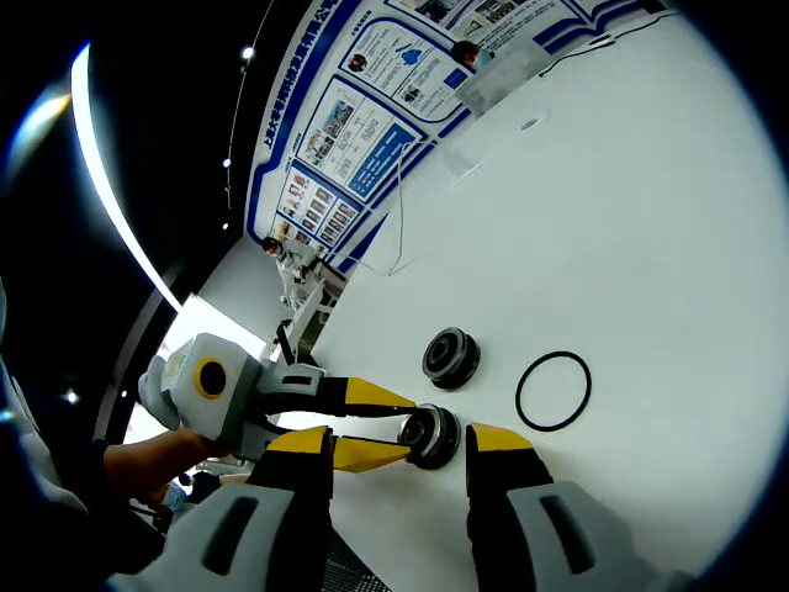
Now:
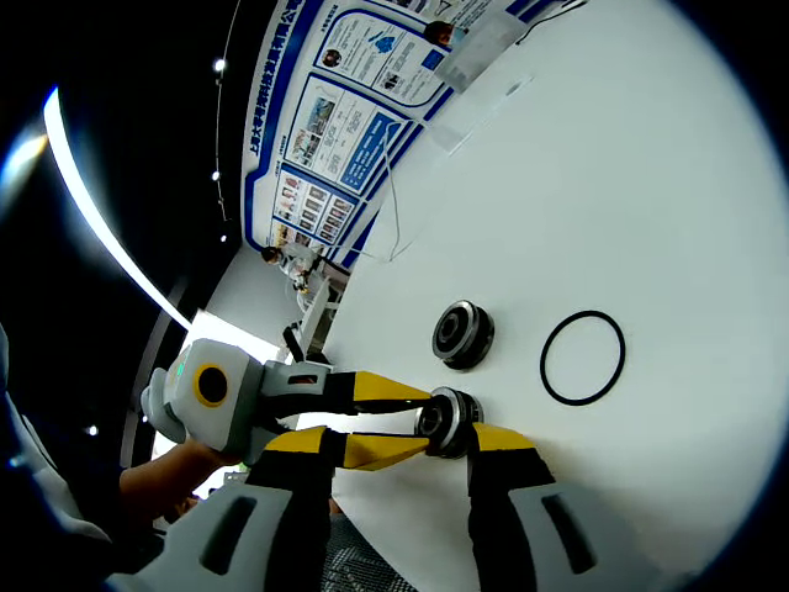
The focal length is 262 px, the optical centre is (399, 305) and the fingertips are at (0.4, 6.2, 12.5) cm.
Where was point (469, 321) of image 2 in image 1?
[458, 346]
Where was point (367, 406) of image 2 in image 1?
[356, 410]
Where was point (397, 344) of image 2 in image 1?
[387, 357]
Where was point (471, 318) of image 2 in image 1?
[460, 345]
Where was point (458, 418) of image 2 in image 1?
[438, 432]
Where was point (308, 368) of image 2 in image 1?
[303, 370]
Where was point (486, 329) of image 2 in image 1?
[472, 356]
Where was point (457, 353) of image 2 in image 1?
[445, 374]
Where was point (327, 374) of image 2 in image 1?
[321, 377]
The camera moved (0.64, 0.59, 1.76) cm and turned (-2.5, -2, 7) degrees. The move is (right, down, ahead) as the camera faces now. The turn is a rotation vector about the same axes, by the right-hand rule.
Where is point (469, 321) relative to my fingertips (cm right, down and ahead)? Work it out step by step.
Match in image 1: (458, 346)
Lens distortion: small
Corrected for the turn = (458, 346) rotated by (2.5, 2, -7) degrees = (471, 327)
Parallax in y = 327 - 321 = 6 px, too small to triangulate
Depth by eye: about 15.4 cm
Right of the camera = (x - centre x) * depth / focal length = (469 - 399) * 15.4 / 262 = 4.1 cm
Down from the camera = (y - centre y) * depth / focal length = (321 - 305) * 15.4 / 262 = 0.9 cm
From the fingertips = (right, down, depth) - fingertips = (4.1, 0.9, 15.4) - (0.4, 6.2, 12.5) = (3.7, -5.3, 2.9) cm
If I closed now, would that point be between the fingertips? no
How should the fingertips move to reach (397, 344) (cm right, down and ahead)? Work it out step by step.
Match in image 1: (387, 357)
Lens distortion: small
Corrected for the turn = (387, 357) rotated by (2.5, 2, -7) degrees = (402, 346)
Parallax in x = 402 - 397 = 5 px, too small to triangulate
Depth by eye: about 28.2 cm
Right of the camera = (x - centre x) * depth / focal length = (397 - 399) * 28.2 / 262 = -0.2 cm
Down from the camera = (y - centre y) * depth / focal length = (344 - 305) * 28.2 / 262 = 4.2 cm
From the fingertips = (right, down, depth) - fingertips = (-0.2, 4.2, 28.2) - (0.4, 6.2, 12.5) = (-0.6, -2.0, 15.7) cm
If I closed now, would that point be between the fingertips? no
